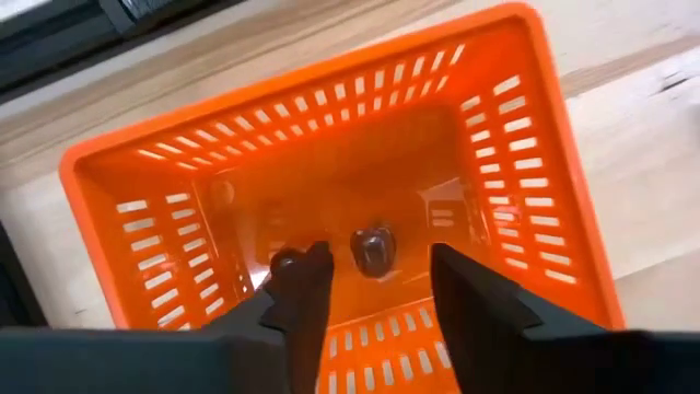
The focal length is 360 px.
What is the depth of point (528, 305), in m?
0.07
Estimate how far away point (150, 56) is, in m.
0.15
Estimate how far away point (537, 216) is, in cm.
12.4
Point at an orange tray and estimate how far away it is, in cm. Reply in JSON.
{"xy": [407, 137], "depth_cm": 15.9}
